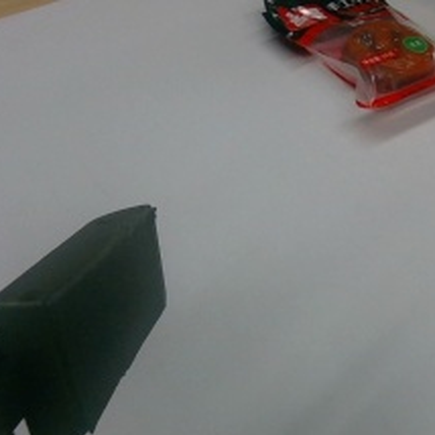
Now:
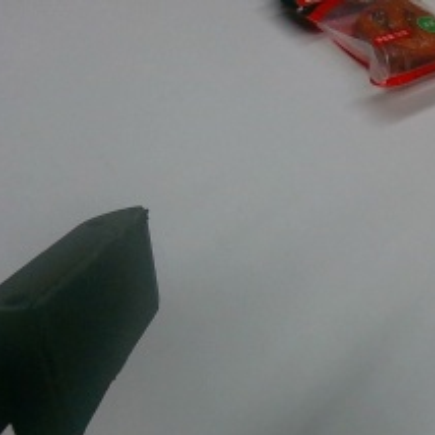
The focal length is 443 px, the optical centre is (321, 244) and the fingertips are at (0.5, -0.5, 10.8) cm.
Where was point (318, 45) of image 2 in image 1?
[308, 68]
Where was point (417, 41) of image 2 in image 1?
[404, 62]
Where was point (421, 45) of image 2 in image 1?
[408, 65]
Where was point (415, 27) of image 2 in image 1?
[402, 48]
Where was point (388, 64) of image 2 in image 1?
[374, 86]
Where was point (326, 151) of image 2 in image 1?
[315, 171]
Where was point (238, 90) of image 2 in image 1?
[230, 114]
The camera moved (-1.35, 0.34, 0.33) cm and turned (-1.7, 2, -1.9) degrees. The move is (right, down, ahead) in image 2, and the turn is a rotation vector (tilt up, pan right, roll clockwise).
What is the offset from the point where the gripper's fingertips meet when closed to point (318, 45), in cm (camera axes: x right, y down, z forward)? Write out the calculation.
In image 1: (308, 68)
Lens distortion: small
Corrected for the turn = (308, 68) rotated by (1.7, -2, 1.9) degrees = (298, 52)
Disparity in x = 298 - 318 = -20 px
Pixels from centre = 298 - 321 = -23 px
Depth = (focal length * move right - pixels from centre * move ahead) / disparity = (443 * (-1.35) - (-23) * 0.33) / (-20) = (-598.05 - (-7.59)) / (-20) = -590.46 / (-20) = 29.5 cm
Right of the camera = (x - centre x) * depth / focal length = (318 - 321) * 29.5 / 443 = -0.2 cm
Down from the camera = (y - centre y) * depth / focal length = (45 - 244) * 29.5 / 443 = -13.3 cm
Offset = (right, down, depth) - fingertips = (-0.2, -13.3, 29.5) - (0.5, -0.5, 10.8) = (-0.7, -12.8, 18.7) cm
Is that point where the fingertips would close? no
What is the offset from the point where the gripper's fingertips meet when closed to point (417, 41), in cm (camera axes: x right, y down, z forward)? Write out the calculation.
In image 1: (404, 62)
Lens distortion: small
Corrected for the turn = (404, 62) rotated by (1.7, -2, 1.9) degrees = (395, 50)
Disparity in x = 395 - 417 = -22 px
Pixels from centre = 395 - 321 = 74 px
Depth = (focal length * move right - pixels from centre * move ahead) / disparity = (443 * (-1.35) - 74 * 0.33) / (-22) = (-598.05 - 24.42) / (-22) = -622.47 / (-22) = 28.3 cm
Right of the camera = (x - centre x) * depth / focal length = (417 - 321) * 28.3 / 443 = 6.1 cm
Down from the camera = (y - centre y) * depth / focal length = (41 - 244) * 28.3 / 443 = -13.0 cm
Offset = (right, down, depth) - fingertips = (6.1, -13.0, 28.3) - (0.5, -0.5, 10.8) = (5.6, -12.5, 17.5) cm
Is that point where the fingertips would close? no
